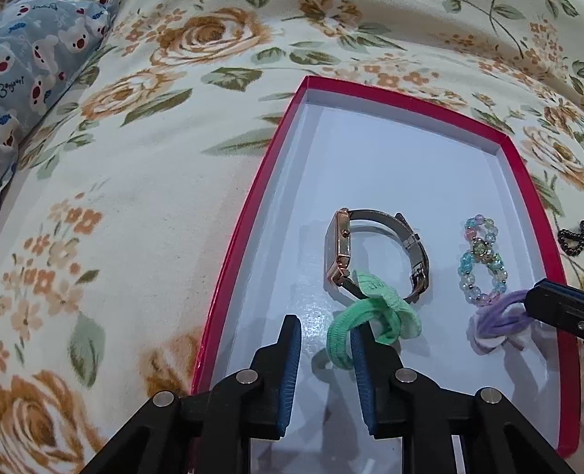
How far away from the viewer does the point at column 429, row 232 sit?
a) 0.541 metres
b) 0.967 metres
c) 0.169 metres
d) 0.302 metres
c
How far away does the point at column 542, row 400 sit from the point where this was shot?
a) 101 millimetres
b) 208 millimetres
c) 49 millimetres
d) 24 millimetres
a
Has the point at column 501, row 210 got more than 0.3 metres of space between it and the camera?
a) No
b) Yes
a
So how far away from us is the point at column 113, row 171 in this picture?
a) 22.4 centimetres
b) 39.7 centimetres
a
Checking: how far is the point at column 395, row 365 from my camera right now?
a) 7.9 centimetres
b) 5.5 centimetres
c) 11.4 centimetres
a
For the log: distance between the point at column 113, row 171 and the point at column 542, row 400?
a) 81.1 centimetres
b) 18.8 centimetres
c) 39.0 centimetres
c
